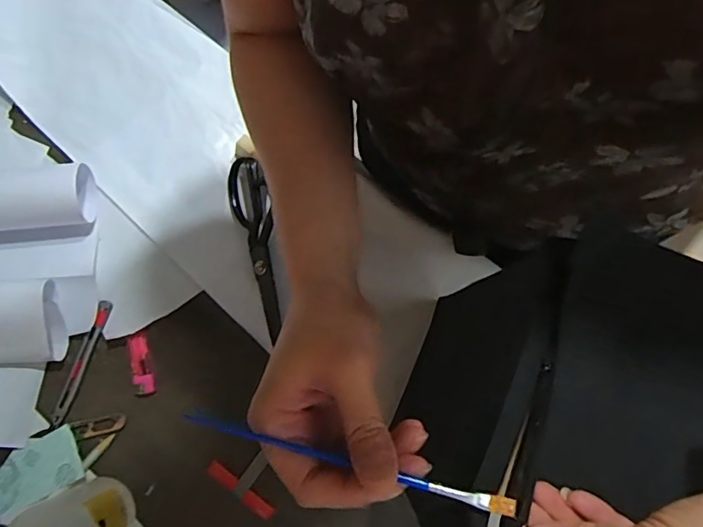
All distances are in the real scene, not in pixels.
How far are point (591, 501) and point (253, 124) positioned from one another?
307mm

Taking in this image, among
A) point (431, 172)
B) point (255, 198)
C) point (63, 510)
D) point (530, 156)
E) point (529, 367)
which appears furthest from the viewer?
point (255, 198)

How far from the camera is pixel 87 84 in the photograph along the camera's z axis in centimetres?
63.7

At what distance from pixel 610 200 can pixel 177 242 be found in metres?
0.454

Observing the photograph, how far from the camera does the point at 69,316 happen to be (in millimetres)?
555

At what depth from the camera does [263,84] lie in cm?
36.4

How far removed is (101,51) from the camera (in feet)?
2.122

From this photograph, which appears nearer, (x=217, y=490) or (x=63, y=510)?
(x=63, y=510)

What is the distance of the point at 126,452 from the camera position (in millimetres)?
553

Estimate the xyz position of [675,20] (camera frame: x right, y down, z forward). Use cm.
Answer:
(11.5, -8.6, 18.4)

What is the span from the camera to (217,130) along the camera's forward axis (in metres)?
0.630

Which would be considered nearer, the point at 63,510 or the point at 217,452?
the point at 63,510

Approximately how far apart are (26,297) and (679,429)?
0.584 m

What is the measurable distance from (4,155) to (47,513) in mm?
425

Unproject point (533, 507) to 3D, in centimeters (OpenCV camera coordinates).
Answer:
(8.3, 11.2, 23.5)

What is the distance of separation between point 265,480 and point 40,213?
407 mm

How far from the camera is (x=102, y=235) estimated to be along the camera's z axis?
0.596 m

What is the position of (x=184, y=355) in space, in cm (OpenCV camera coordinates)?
(-19.2, 10.6, 57.6)

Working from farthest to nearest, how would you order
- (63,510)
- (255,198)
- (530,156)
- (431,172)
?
1. (255,198)
2. (63,510)
3. (431,172)
4. (530,156)

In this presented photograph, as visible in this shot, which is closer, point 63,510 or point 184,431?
point 63,510

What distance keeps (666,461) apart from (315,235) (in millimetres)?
219

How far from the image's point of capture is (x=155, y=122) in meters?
0.637

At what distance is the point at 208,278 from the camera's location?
0.593 meters
